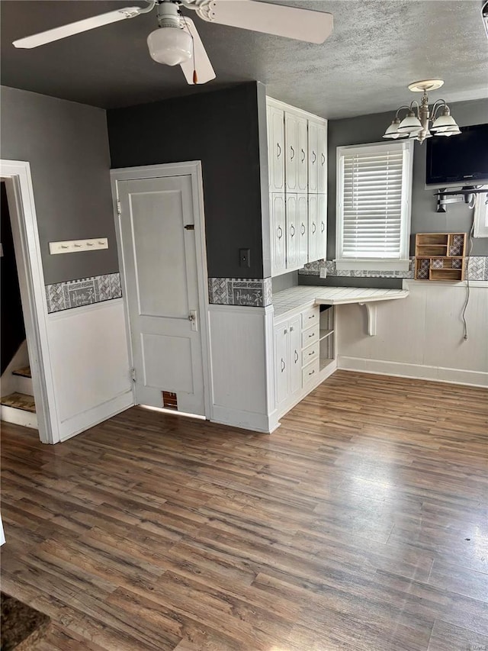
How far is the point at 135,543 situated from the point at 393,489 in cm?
158

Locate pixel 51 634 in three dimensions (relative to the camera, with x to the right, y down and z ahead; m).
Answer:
(-0.83, 1.32, 2.05)

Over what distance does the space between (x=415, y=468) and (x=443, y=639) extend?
137cm

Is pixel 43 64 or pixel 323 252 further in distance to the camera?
pixel 323 252

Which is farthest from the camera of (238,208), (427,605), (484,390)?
(484,390)

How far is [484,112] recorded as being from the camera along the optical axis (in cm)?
424

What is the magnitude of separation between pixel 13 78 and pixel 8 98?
0.81 ft

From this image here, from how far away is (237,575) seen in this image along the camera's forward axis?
2338 mm

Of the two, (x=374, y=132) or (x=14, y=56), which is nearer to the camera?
(x=14, y=56)

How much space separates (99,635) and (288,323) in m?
2.66

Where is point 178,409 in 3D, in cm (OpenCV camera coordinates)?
(-59, 76, 431)

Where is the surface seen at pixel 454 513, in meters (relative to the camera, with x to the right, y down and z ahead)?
(1.20, 1.07, 2.73)

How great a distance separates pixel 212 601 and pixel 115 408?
2435mm

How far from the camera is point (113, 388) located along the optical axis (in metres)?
4.31

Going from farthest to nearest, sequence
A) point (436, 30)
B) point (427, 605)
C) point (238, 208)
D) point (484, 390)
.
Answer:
1. point (484, 390)
2. point (238, 208)
3. point (436, 30)
4. point (427, 605)

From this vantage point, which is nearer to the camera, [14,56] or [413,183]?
[14,56]

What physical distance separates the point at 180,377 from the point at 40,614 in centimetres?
338

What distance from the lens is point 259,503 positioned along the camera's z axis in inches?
115

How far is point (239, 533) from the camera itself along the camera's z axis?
2.64 meters

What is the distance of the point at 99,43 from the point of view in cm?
246

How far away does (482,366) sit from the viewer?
4613mm

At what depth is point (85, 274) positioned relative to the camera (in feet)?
13.1

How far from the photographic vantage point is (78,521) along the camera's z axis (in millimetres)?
2816
